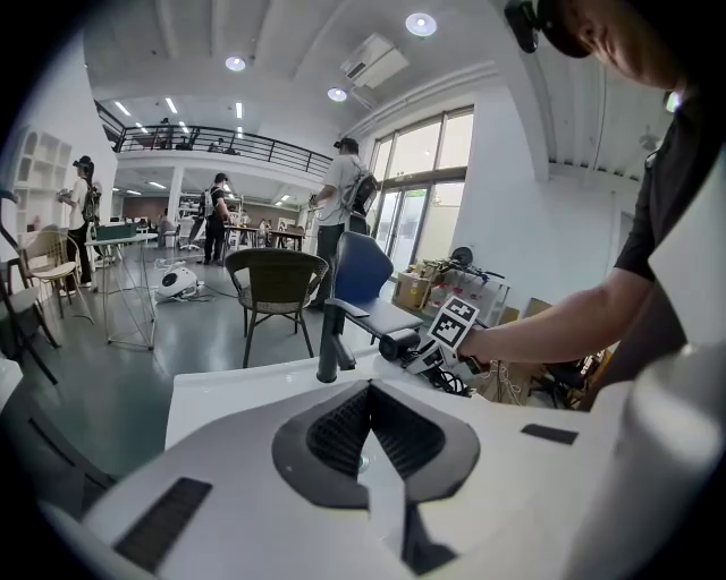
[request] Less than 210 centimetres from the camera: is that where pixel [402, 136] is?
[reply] no
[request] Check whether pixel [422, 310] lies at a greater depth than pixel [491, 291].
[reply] yes
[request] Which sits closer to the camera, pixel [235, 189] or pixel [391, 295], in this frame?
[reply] pixel [391, 295]
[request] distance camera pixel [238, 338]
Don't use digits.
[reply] one hundred six centimetres
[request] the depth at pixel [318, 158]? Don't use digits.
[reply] four hundred ninety-one centimetres
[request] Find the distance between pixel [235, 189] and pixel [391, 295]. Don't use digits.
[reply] seven hundred centimetres
